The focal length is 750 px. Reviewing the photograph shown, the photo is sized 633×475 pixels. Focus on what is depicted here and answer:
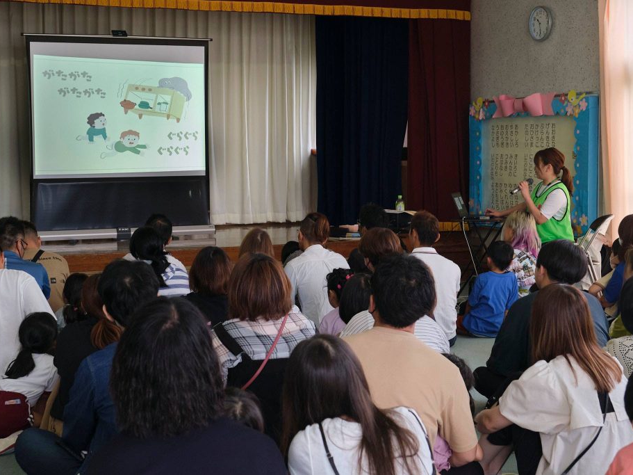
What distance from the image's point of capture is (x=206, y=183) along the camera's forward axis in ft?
23.8

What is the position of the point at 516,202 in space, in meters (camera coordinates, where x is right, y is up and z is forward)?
(1.76, 0.31, 6.53)

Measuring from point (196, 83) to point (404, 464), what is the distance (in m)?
6.12

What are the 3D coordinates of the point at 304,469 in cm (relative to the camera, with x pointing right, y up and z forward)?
(-2, -45, 146)

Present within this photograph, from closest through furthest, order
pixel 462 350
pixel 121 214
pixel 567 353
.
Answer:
pixel 567 353, pixel 462 350, pixel 121 214

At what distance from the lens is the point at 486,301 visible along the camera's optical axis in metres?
4.74

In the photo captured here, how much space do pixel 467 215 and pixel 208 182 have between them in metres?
2.52

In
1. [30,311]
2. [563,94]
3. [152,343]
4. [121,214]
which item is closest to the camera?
[152,343]

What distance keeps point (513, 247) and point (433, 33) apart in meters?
2.88

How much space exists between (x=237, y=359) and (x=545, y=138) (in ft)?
15.3

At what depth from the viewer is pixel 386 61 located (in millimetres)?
7228

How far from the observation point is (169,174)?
23.5ft

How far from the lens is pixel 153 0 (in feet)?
20.1

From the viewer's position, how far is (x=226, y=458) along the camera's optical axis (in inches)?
49.5

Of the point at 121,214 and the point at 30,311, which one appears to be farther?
the point at 121,214

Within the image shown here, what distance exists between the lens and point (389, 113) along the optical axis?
7282 mm

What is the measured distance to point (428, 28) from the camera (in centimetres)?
700

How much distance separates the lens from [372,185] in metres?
7.40

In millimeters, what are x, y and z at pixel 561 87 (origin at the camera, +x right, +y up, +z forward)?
(1983, 1211, 6032)

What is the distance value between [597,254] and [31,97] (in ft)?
16.1

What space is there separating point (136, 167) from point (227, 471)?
6113mm

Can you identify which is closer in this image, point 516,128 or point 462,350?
point 462,350
